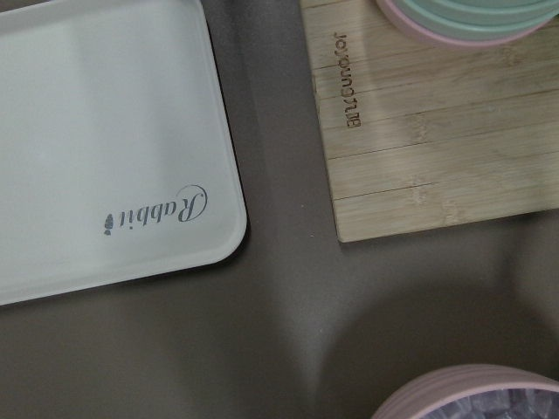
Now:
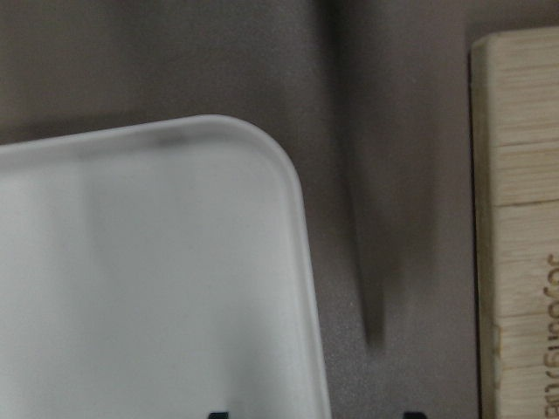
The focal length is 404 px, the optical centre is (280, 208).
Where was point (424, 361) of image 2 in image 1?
[285, 113]
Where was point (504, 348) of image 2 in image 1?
[318, 87]
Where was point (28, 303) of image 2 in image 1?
[65, 94]
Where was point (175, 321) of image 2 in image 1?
[145, 99]
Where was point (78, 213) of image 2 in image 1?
[92, 41]
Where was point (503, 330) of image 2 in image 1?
[316, 76]
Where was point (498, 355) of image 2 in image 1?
[316, 92]
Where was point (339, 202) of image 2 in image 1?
[229, 24]
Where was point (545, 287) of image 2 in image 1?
[335, 50]
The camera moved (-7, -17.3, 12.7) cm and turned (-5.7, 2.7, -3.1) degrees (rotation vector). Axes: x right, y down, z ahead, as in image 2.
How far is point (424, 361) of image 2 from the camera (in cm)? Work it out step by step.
Same point in image 1: (285, 113)
Lens distortion: small
With the camera's turn undone = (285, 113) rotated by (5.7, -2.7, 3.1) degrees = (272, 69)
Disparity in y = 69 - 361 = -292 px
Pixels from centre = 69 - 208 = -139 px
Depth = (focal length * move down - pixels from centre * move ahead) / disparity = (404 * (-17.3) - (-139) * 12.7) / (-292) = (-6989.2 - (-1765.3)) / (-292) = -5223.9 / (-292) = 17.9 cm
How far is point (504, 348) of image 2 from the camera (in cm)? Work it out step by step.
Same point in image 1: (318, 87)
Lens distortion: small
With the camera's turn undone = (318, 87) rotated by (5.7, -2.7, 3.1) degrees = (308, 44)
Disparity in y = 44 - 348 = -304 px
Pixels from centre = 44 - 208 = -164 px
Depth = (focal length * move down - pixels from centre * move ahead) / disparity = (404 * (-17.3) - (-164) * 12.7) / (-304) = (-6989.2 - (-2082.8)) / (-304) = -4906.4 / (-304) = 16.1 cm
